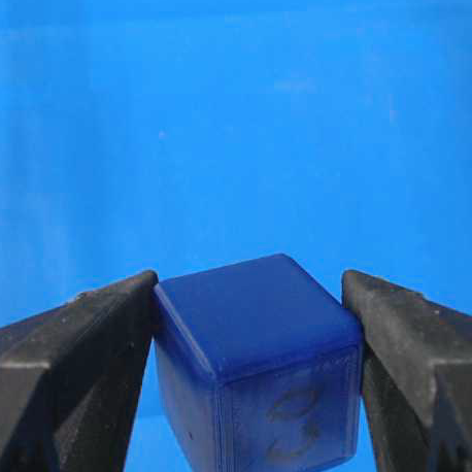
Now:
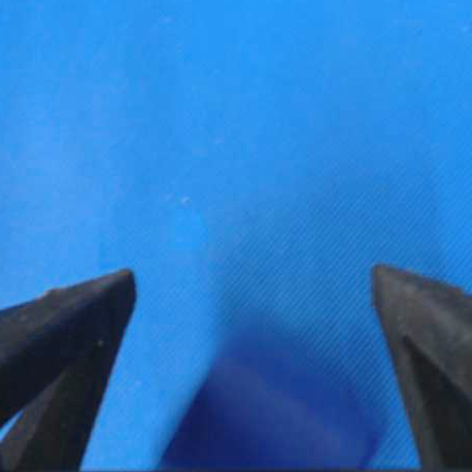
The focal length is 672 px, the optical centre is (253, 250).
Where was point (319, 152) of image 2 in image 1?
[243, 198]
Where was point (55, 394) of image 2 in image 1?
on the gripper
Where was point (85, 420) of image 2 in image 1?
on the gripper
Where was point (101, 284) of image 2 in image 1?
on the gripper
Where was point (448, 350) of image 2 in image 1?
on the gripper
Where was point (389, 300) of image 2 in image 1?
on the gripper
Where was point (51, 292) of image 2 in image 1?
on the gripper
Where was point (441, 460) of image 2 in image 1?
on the gripper
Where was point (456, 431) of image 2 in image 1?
on the gripper
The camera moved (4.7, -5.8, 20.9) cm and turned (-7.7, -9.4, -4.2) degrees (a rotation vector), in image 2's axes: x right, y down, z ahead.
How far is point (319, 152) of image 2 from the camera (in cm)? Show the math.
Same point in image 1: (243, 198)
Lens distortion: small
Without the rotation = (243, 198) rotated by (7.7, 9.4, 4.2) degrees = (362, 108)
Disparity in y = 108 - 152 = -44 px
Pixels from centre = 108 - 250 = -142 px
Depth = (focal length · move down - pixels from centre · move ahead) / disparity = (672 · (-5.8) - (-142) · 20.9) / (-44) = (-3897.6 - (-2967.8)) / (-44) = -929.8 / (-44) = 21.1 cm
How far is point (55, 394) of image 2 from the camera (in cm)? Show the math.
Same point in image 1: it moves with the camera, so can't triangulate
Estimated depth ≈ 12.7 cm
